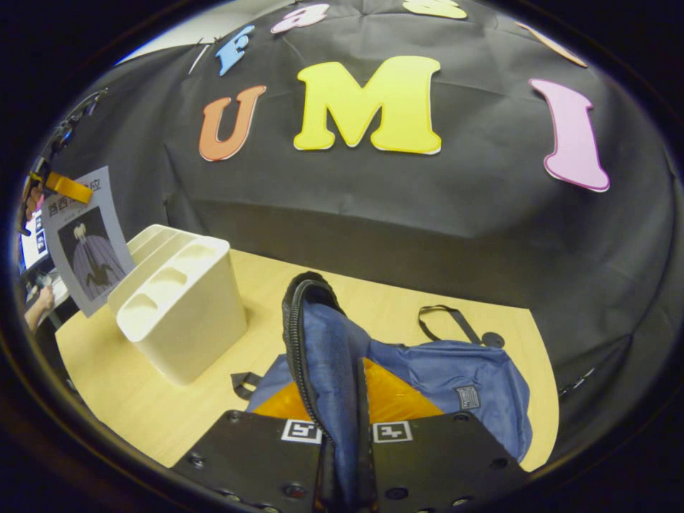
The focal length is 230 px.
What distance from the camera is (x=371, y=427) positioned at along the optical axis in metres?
0.06

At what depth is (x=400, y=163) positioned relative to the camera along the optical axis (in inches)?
16.97

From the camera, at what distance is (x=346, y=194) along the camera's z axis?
1.660 ft

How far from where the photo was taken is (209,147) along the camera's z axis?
61.0cm

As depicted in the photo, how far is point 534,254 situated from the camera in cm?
36.5

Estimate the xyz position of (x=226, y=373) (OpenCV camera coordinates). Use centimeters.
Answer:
(-19.9, 22.1, 30.1)

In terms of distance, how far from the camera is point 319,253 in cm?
60.1

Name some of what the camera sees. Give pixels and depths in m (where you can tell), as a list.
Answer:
- bookshelf (178, 313): 0.238 m
- tabletop (135, 398)
- schoolbag (457, 377): 0.228 m
- book (87, 241)

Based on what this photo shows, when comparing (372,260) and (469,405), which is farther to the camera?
(372,260)

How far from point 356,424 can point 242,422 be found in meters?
0.05

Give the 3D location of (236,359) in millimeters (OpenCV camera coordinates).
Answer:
(-188, 204, 334)

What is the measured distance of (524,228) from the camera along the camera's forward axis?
0.35 meters

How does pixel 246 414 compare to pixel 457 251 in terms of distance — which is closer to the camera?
pixel 246 414

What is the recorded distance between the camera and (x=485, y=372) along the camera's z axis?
0.722 ft

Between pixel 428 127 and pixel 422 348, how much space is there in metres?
0.46

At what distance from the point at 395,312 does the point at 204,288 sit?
1.233ft

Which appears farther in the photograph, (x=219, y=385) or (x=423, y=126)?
(x=423, y=126)

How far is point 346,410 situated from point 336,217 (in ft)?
1.60
